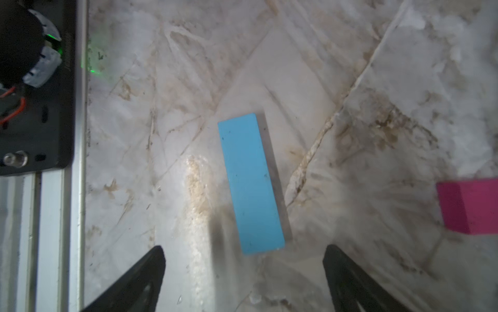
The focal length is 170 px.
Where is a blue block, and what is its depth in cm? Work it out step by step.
Location: (251, 190)
Opposite edges: (230, 188), (270, 179)
Size in pixels = sqrt((270 - 230)^2 + (188 - 179)^2) = 41 px
Physical size: about 2.8 cm
Distance = focal length * physical size / size in pixels = 170 * 2.8 / 41 = 11.6 cm
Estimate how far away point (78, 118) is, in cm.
15.6
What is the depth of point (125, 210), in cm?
14.1
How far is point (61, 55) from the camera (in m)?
0.15
